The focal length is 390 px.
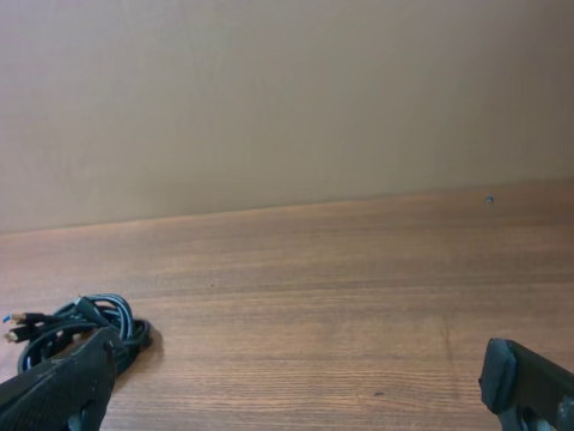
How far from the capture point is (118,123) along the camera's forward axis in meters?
0.632

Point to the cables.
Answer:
[83, 328]

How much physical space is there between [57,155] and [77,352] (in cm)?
69.6

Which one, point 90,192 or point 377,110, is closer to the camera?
point 377,110

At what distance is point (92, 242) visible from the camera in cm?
65.4

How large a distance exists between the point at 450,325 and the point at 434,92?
1.124 feet

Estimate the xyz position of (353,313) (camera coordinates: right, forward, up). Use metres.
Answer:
(0.067, 0.385, -0.097)

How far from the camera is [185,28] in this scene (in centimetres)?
55.1

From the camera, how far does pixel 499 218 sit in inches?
19.52

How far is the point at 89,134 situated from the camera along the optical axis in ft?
2.123

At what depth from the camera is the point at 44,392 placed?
2.78 inches

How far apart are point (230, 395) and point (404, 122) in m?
0.437

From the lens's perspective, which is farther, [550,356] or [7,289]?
[7,289]

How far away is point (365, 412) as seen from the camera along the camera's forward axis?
0.284 metres

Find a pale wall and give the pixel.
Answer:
[309,97]

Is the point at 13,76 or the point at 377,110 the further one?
the point at 13,76

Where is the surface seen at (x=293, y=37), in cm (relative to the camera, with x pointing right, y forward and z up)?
(1.0, 53.7, 24.7)

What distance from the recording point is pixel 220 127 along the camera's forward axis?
611 mm

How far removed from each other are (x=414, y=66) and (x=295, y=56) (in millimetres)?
166
